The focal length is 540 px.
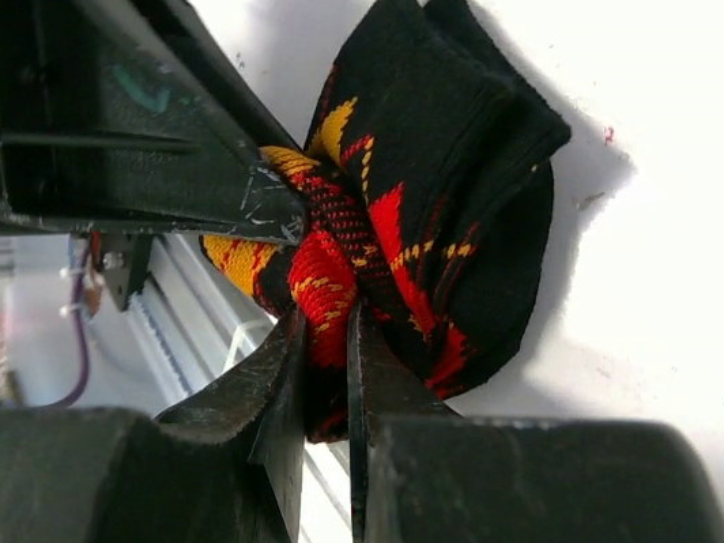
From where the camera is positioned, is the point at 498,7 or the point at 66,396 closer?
the point at 498,7

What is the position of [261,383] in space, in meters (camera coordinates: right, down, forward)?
(-0.017, 0.019, 0.090)

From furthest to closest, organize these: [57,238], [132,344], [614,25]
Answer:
1. [57,238]
2. [132,344]
3. [614,25]

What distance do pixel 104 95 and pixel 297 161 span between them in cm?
5.3

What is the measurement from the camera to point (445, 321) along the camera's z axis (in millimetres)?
129

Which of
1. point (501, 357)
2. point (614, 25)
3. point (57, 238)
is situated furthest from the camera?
point (57, 238)

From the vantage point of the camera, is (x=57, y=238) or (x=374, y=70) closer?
(x=374, y=70)

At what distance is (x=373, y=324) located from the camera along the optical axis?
12.9 cm

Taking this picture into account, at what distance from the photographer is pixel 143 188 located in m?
0.142

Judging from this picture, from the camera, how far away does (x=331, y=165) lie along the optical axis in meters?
0.141

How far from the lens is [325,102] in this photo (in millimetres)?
151

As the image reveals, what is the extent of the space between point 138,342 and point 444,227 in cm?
28.0

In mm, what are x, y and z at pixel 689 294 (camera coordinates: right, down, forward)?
(65, 5, 108)

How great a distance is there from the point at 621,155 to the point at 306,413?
0.277 feet

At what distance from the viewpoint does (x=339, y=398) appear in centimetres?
8.5

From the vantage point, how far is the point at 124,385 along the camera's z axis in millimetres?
372

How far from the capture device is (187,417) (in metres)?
0.074

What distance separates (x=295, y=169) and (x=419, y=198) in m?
0.039

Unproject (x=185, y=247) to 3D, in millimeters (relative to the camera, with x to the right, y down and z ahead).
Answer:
(-92, -13, 278)

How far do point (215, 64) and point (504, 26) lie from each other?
7.9cm

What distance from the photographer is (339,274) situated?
0.132 meters

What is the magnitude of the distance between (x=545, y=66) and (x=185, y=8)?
0.340 ft
